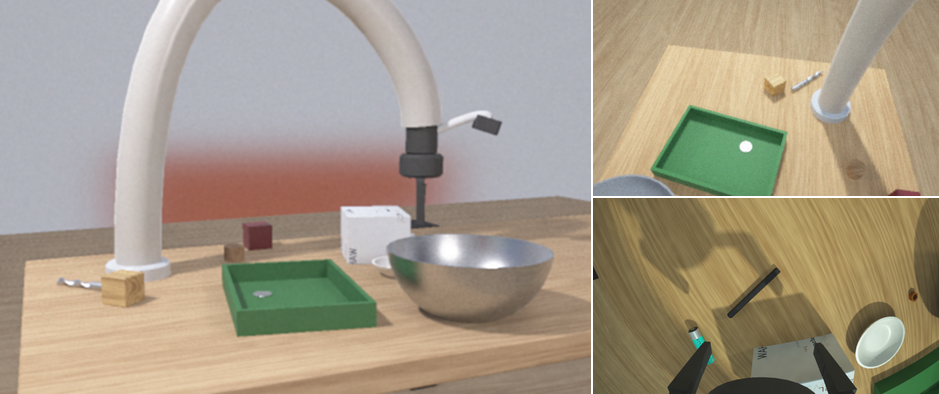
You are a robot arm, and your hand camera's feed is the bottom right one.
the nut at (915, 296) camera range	8 in
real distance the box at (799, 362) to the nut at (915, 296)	7 in
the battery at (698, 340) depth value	8 in
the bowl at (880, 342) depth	9 in
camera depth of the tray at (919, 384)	10 in
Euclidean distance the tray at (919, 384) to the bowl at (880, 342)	8 in
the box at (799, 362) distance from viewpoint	7 in
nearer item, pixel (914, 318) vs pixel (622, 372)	pixel (914, 318)
